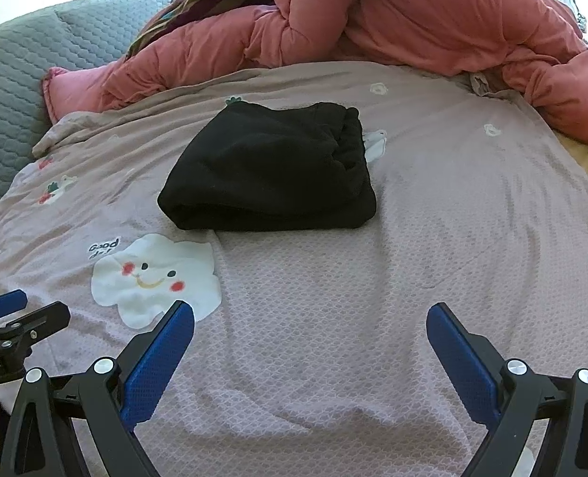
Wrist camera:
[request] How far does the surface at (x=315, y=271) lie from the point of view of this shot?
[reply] It's roughly 21.0cm from the lens.
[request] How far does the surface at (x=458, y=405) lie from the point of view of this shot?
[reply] It's roughly 11.4cm from the lens.
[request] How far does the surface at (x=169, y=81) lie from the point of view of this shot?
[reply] It's roughly 59.3cm from the lens.
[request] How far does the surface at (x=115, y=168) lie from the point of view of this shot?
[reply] It's roughly 44.0cm from the lens.
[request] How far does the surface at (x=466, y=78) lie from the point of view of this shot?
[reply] It's roughly 46.1cm from the lens.
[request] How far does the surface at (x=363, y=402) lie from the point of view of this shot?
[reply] It's roughly 12.7cm from the lens.
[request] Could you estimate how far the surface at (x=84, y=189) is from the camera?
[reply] Estimated at 40.7cm.
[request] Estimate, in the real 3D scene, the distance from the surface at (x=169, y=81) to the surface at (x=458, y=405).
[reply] It's about 78.2cm.
